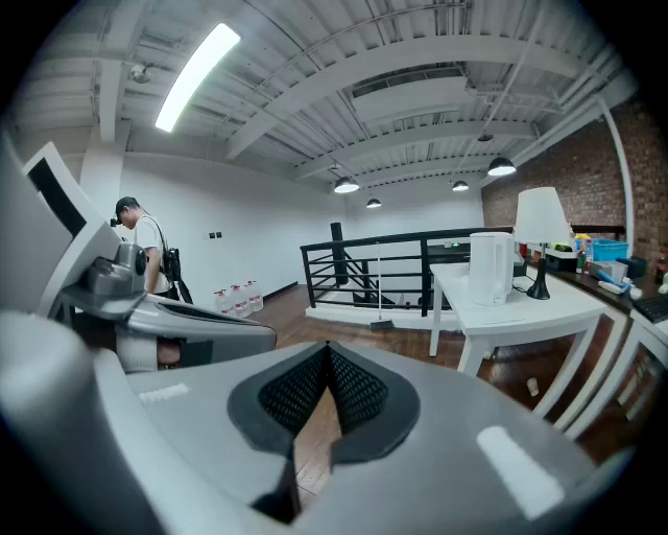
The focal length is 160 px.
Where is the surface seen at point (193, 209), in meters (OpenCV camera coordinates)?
(-2.057, -0.808, 1.820)

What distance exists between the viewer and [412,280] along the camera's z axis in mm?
6292

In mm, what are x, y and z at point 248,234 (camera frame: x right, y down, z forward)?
(-1548, -546, 2698)

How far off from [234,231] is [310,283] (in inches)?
65.07

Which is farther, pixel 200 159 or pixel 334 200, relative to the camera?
pixel 334 200

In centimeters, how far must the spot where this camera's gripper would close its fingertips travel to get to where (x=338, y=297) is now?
262.0

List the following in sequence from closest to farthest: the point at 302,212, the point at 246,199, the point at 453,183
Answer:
the point at 246,199
the point at 302,212
the point at 453,183

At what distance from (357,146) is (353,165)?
4.078 ft

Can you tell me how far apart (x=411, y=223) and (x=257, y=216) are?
5.646 meters

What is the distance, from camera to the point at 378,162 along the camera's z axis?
154.76 inches

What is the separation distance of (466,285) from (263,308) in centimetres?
280.5

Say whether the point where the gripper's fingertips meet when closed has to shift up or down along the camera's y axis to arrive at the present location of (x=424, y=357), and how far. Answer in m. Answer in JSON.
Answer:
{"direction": "down", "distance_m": 0.723}

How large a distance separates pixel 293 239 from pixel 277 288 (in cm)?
124.6

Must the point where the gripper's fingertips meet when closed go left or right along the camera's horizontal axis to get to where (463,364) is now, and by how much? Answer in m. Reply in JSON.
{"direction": "right", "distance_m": 0.398}

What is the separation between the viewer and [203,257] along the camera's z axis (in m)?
1.994

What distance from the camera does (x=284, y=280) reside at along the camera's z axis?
350.4cm

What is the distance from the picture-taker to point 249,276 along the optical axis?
273.0 centimetres

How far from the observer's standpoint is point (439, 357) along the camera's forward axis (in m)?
1.033

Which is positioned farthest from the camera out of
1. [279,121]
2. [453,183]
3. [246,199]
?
[453,183]

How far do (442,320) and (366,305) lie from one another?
831mm

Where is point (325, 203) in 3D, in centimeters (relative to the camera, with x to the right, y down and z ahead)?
(-24.7, -201.3, 501.7)

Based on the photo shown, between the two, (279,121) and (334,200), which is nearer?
(279,121)

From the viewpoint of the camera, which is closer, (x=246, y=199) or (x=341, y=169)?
(x=246, y=199)

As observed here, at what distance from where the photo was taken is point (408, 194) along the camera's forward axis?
18.751ft

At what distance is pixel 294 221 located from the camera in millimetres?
3774

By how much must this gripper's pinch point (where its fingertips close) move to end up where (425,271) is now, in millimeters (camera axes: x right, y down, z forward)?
(913, 16, 1305)

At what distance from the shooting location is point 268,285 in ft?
10.200
